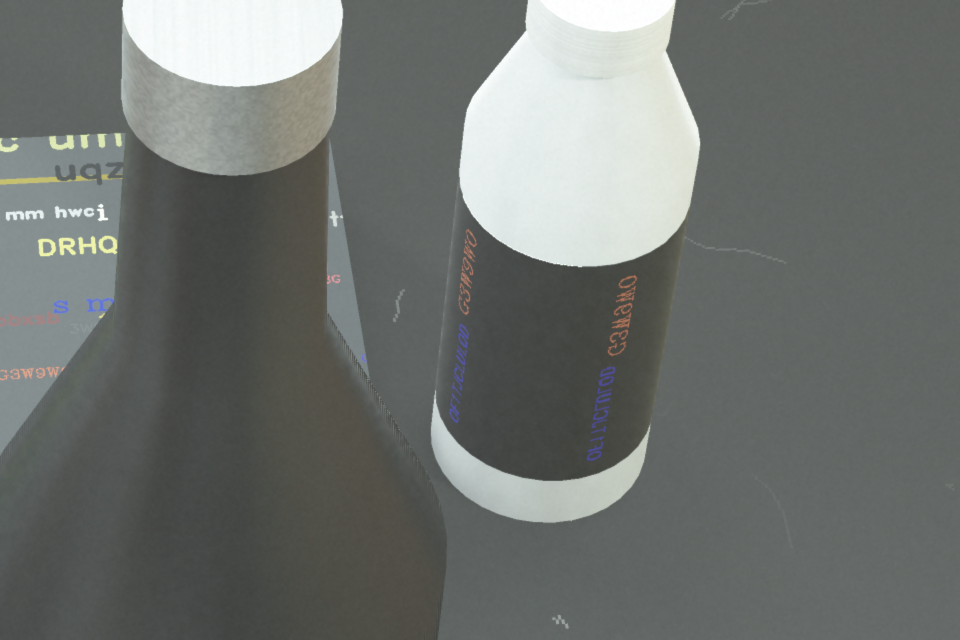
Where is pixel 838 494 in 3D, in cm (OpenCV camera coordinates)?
(8.3, 4.1, 83.6)

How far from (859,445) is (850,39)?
0.140 metres

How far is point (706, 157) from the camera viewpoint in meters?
0.907

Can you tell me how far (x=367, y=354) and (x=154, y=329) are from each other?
335 mm

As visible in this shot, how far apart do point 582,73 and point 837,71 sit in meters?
0.213

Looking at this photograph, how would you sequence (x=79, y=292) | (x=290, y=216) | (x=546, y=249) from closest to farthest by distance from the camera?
(x=290, y=216) < (x=546, y=249) < (x=79, y=292)

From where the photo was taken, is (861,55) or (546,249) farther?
(861,55)

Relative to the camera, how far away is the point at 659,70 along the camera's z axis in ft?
2.442

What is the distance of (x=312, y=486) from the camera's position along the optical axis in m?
0.538

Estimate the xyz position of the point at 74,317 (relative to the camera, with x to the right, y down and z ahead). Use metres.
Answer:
(-0.094, -0.001, 0.836)

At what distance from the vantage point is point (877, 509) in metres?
0.834

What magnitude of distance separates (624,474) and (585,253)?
8.4 cm

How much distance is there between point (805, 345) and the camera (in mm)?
867

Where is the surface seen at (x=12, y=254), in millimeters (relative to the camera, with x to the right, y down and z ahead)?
(-110, -15, 848)

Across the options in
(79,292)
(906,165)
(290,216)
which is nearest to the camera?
(290,216)

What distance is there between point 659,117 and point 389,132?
16.9 cm

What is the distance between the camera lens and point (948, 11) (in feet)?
3.123

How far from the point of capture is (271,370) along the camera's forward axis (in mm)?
524

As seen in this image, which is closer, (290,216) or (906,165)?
(290,216)

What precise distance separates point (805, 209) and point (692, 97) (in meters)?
0.046

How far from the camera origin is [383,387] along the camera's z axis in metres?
0.847

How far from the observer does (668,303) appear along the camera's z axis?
0.790 m
